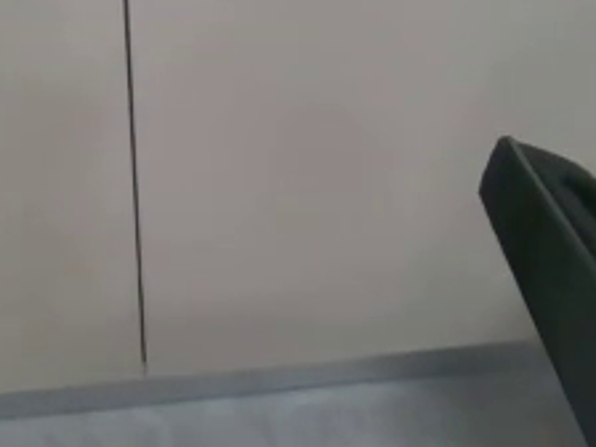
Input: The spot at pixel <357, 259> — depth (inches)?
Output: 29.7
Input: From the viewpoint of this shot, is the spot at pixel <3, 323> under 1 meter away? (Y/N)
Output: Y
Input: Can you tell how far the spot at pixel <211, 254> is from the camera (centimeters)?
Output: 71.0
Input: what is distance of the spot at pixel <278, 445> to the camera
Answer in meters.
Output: 0.911
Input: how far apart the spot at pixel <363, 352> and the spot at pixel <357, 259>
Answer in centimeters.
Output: 13.2
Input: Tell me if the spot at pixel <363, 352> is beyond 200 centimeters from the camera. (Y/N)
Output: N
